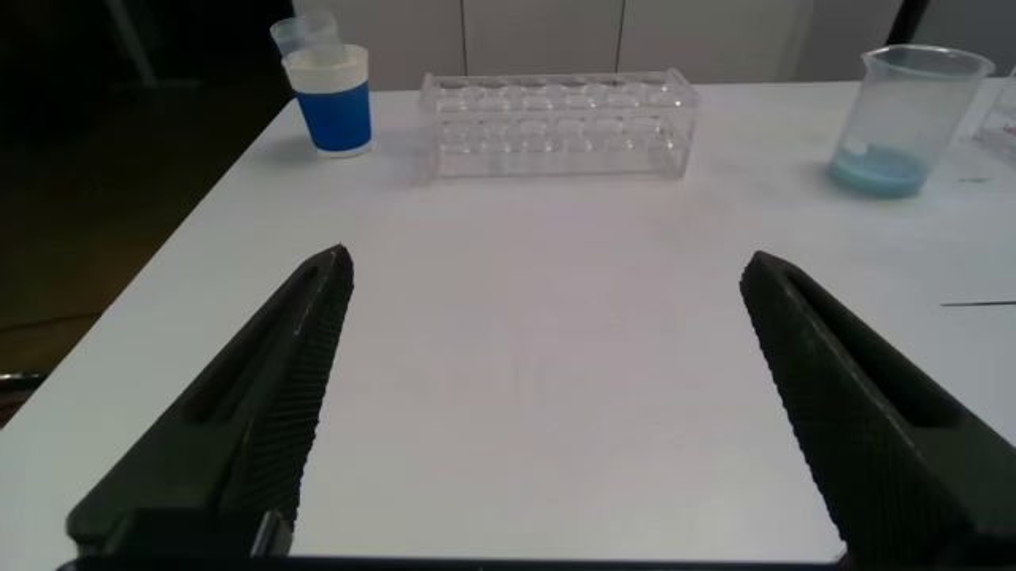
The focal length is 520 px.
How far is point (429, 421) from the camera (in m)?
0.271
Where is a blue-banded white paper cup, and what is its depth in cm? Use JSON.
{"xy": [329, 86], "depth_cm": 45.9}
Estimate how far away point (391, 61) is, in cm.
122.3
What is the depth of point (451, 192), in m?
0.453
